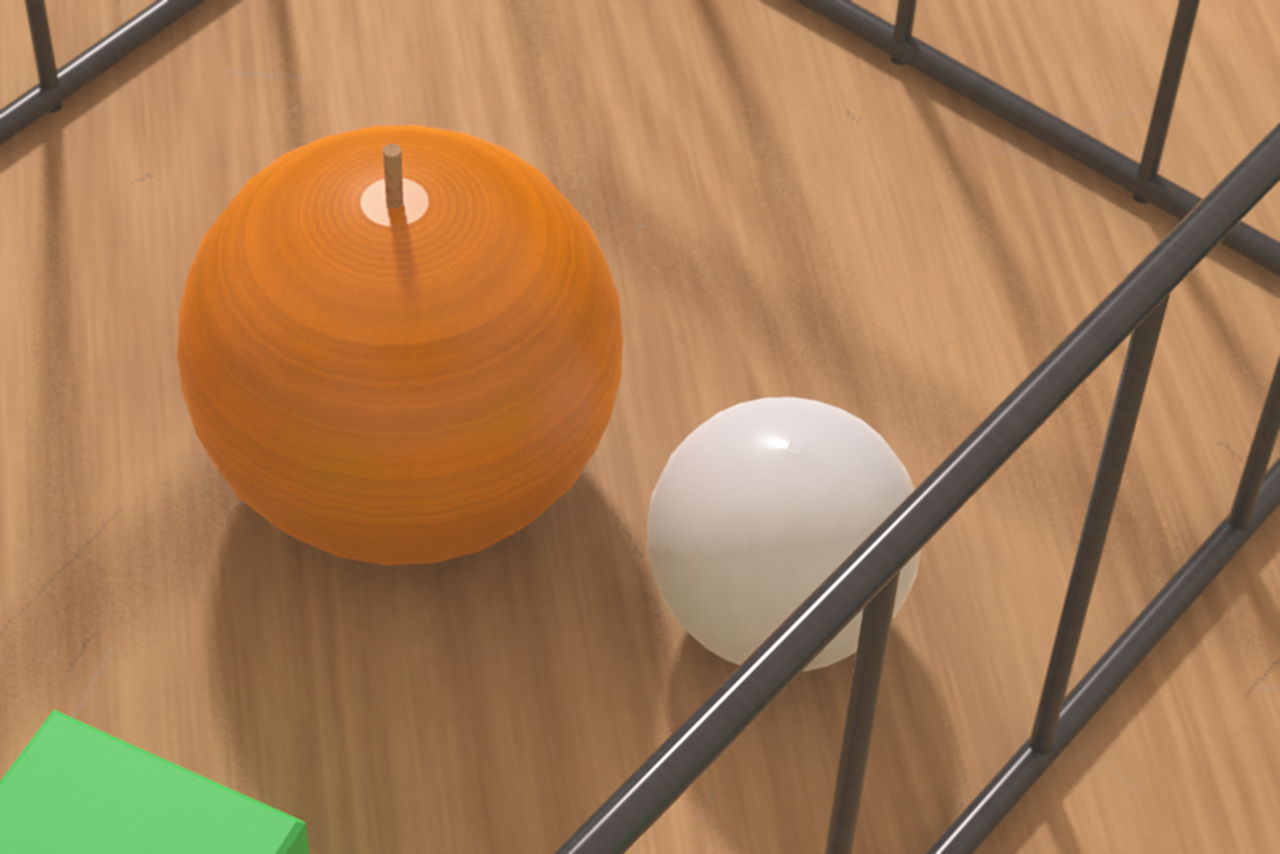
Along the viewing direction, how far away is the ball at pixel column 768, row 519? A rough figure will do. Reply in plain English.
Depth: 15 in.

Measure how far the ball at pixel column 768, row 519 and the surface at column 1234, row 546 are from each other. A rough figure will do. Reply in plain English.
Around 3 in, point to point.

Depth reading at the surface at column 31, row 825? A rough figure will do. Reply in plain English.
The camera is 14 in from the surface at column 31, row 825.

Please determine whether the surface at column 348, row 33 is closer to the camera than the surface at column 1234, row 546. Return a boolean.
false

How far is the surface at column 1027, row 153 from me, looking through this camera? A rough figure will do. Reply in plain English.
About 19 in from the camera.

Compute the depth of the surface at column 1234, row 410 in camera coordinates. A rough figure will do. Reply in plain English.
I'd estimate 18 in.

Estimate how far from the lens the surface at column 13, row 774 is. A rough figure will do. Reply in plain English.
The camera is 14 in from the surface at column 13, row 774.

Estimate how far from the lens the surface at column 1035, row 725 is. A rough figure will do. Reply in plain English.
16 in, roughly.

